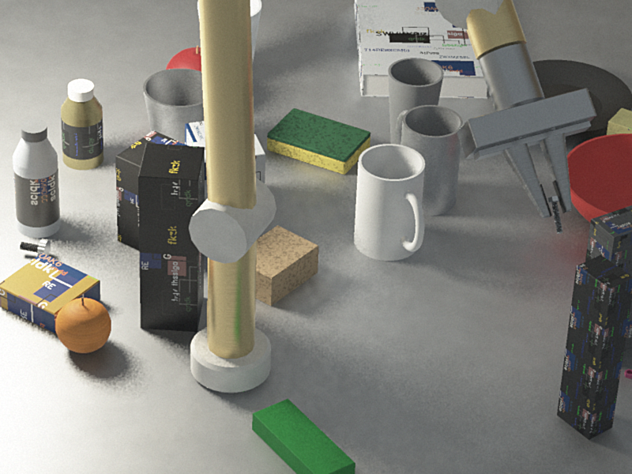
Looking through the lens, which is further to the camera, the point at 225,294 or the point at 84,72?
the point at 84,72

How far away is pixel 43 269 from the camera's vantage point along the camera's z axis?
2.410 meters

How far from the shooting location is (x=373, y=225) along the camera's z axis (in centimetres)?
247.1

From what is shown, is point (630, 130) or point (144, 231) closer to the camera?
point (144, 231)

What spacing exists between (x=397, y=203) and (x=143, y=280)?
0.312 m

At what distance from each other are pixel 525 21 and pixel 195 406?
3.034 feet

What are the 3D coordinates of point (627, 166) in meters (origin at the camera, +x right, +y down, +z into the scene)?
(0.377, -0.086, 2.624)

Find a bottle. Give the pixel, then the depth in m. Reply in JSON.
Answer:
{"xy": [82, 127], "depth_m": 2.587}

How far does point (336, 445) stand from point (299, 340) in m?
0.204

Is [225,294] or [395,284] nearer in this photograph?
[225,294]

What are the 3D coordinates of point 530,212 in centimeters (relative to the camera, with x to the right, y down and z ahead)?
(25.6, -3.0, 258.4)

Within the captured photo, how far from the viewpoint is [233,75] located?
2.086m

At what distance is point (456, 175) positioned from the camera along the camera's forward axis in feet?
8.401

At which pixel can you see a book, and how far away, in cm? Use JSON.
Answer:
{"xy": [414, 37], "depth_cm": 284.2}

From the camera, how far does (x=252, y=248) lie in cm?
221.4

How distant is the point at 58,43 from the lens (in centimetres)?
286.4

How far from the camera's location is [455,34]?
285.2 cm

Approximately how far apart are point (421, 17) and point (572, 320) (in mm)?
788

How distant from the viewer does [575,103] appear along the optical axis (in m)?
2.043
